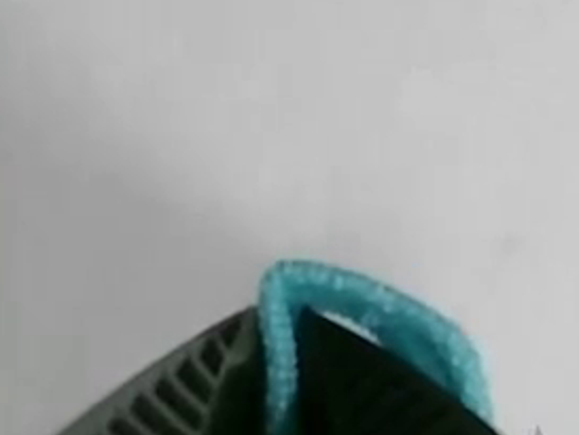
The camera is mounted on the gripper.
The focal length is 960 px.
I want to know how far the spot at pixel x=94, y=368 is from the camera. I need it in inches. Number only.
13.2
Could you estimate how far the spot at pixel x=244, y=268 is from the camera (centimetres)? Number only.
34.1
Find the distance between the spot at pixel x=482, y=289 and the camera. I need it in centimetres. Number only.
34.5
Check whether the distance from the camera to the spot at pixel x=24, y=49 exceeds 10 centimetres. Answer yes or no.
Yes
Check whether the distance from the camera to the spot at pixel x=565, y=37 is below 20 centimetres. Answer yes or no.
No
